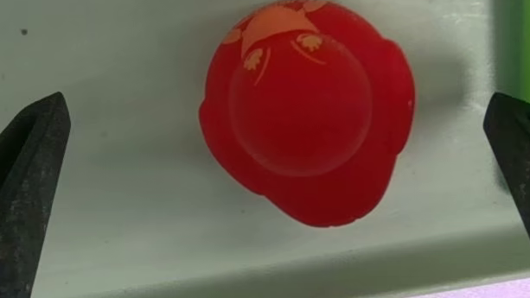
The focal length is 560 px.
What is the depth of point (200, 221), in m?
0.155
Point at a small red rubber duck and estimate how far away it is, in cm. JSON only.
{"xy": [307, 110], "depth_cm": 10.1}
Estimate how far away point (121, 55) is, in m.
0.137
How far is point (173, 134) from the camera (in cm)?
14.5
